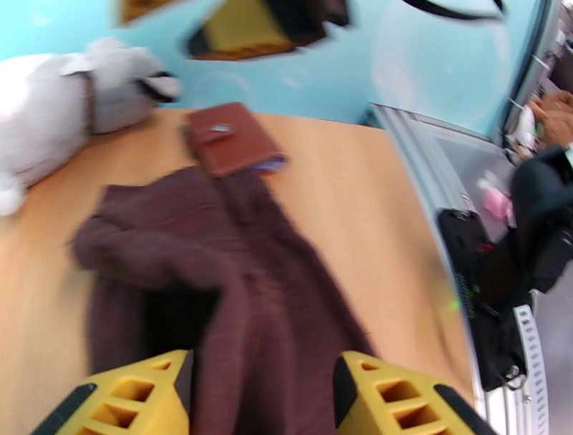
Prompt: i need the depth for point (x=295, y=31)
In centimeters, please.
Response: Roughly 13.4 centimeters.

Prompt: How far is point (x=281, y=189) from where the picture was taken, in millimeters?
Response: Estimated at 277 millimeters.

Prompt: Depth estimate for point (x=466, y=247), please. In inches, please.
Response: About 10.1 inches from the camera.

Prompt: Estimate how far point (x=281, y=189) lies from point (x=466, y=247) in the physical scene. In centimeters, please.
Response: 20.0 centimeters

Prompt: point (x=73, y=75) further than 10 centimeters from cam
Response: yes

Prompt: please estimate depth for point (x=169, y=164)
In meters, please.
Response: Its depth is about 0.279 meters.

